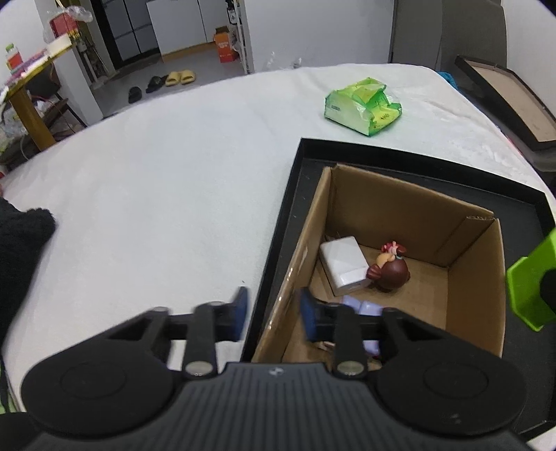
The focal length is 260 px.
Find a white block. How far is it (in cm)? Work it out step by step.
Pixel: (346, 263)
Edges: (325, 272), (364, 256)
Apparent size = √((364 − 325)² + (272 − 256)²) = 42 px
Real size ≈ 3.9 cm
Distance = focal length × real size / apparent size = 260 × 3.9 / 42 = 24.1 cm
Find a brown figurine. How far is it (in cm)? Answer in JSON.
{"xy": [389, 269], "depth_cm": 20.7}
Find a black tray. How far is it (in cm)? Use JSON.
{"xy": [416, 160], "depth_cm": 29.4}
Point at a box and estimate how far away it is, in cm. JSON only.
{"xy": [410, 205], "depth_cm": 19.0}
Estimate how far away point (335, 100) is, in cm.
38.0
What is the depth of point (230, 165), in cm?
36.4
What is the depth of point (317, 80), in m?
0.500
